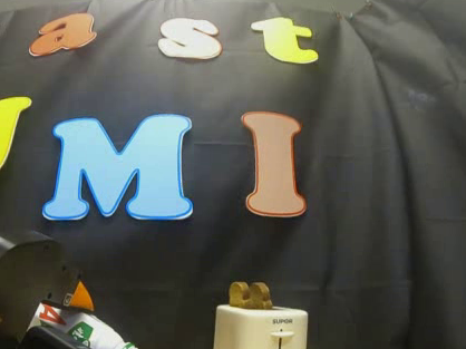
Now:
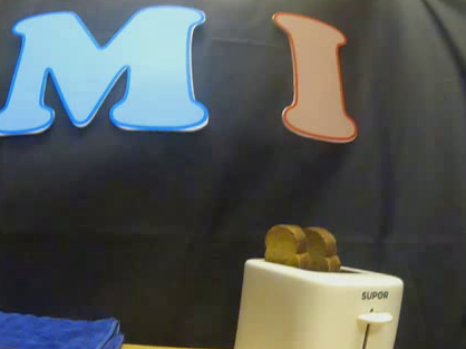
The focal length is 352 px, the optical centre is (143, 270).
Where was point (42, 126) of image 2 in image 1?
[81, 215]
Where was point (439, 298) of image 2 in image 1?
[371, 327]
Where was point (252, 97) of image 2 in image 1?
[226, 185]
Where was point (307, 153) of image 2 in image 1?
[267, 225]
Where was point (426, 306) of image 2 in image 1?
[361, 333]
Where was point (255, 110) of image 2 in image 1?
[228, 196]
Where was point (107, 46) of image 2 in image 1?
[122, 152]
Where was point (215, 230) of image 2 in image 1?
[201, 286]
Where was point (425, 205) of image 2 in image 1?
[360, 256]
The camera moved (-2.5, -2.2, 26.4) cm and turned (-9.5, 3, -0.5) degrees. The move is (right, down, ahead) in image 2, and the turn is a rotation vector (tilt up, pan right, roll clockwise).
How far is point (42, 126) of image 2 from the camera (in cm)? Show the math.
In image 1: (81, 215)
Lens distortion: too large to triangulate
Depth by eye: about 50.9 cm
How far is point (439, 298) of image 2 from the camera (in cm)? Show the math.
In image 1: (371, 327)
Lens distortion: too large to triangulate
Depth by eye: about 45.2 cm
